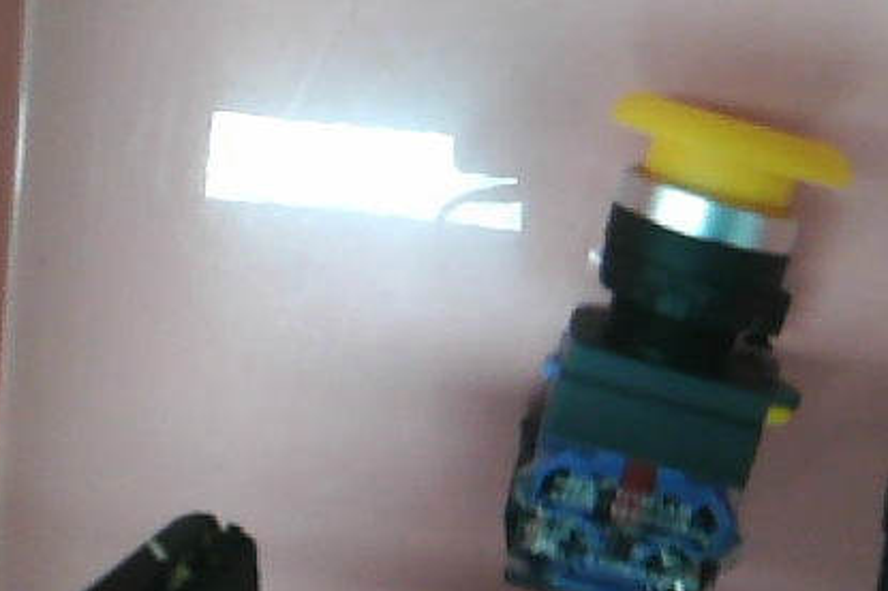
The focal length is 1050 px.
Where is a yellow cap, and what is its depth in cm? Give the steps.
Position in the image: (726, 159)
Edge pixels: (717, 197), (739, 121)
Apparent size = sqrt((739 - 717)**2 + (197 - 121)**2) = 79 px
Real size ~ 1.1 cm
Distance from the camera = focal length * real size / apparent size = 1050 * 1.1 / 79 = 14.6 cm
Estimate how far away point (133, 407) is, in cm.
19.3
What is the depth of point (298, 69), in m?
0.18
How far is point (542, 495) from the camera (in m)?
0.16
